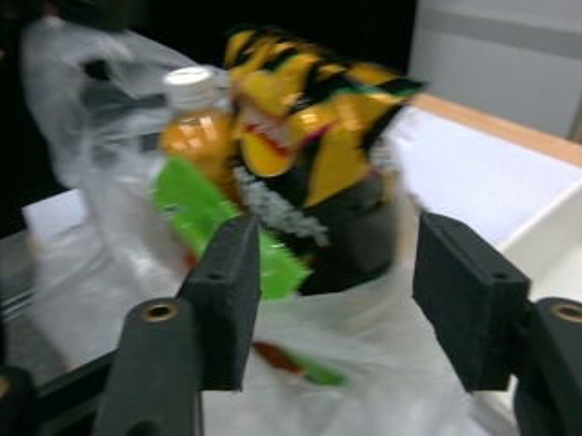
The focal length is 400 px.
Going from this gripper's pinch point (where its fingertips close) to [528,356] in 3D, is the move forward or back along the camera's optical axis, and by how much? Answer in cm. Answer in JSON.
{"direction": "back", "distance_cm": 4.6}

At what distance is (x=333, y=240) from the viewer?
19.8 centimetres

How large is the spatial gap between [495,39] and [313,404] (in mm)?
1544

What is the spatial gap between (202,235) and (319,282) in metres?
0.069

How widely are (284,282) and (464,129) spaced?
439 millimetres

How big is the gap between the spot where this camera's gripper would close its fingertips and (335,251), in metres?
0.090

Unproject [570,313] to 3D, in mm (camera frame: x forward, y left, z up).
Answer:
(64, -47, -16)

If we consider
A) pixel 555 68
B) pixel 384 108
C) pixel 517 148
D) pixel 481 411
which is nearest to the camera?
pixel 384 108

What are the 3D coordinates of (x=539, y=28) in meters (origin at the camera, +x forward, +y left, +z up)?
(1.250, -0.810, 0.620)

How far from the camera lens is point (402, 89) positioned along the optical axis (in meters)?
0.156

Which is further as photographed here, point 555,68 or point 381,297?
point 555,68

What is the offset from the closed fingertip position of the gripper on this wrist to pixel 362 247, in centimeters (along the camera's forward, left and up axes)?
(8.4, -2.3, -0.8)

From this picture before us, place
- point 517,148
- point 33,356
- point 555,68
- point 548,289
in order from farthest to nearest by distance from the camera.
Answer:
point 555,68 → point 33,356 → point 517,148 → point 548,289

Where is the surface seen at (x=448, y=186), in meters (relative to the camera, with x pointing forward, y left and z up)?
(0.411, -0.166, 0.034)

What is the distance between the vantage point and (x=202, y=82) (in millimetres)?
244

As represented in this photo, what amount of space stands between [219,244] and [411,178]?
1.237 ft

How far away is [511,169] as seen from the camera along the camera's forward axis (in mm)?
422

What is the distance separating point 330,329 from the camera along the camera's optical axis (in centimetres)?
20.8

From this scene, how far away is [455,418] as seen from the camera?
0.229 m

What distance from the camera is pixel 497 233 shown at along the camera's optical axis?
34.7cm

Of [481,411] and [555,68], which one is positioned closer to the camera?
[481,411]

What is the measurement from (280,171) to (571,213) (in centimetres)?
21.9

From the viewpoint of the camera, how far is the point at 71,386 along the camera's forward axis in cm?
6.3

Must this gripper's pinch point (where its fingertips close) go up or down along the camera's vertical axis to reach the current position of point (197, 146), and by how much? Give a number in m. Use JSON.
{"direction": "up", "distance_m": 0.052}

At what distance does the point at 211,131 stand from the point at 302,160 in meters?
0.094

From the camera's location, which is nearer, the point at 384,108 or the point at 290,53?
the point at 384,108

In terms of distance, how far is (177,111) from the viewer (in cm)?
25.0
